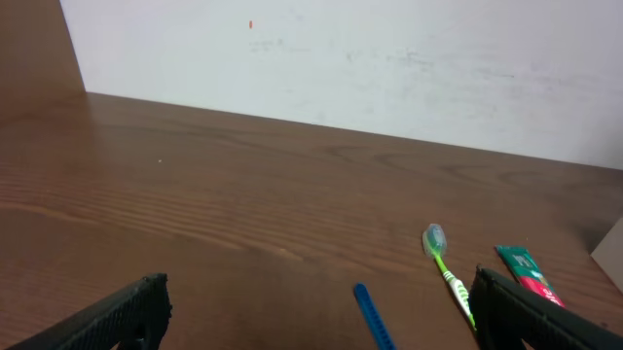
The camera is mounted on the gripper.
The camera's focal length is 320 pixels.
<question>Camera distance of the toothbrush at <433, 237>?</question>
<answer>0.343 m</answer>
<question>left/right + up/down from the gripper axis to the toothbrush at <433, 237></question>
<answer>0.131 m right / 0.139 m down</answer>
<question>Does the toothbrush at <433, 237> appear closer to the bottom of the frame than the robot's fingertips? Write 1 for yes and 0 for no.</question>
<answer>0</answer>
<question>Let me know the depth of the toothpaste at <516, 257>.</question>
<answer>0.345 m</answer>
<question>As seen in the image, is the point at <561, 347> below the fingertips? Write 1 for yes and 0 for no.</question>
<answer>1</answer>
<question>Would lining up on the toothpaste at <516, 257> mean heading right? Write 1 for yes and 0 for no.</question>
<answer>1</answer>
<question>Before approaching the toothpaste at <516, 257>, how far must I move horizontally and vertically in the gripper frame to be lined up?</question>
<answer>0.223 m right / 0.160 m down</answer>
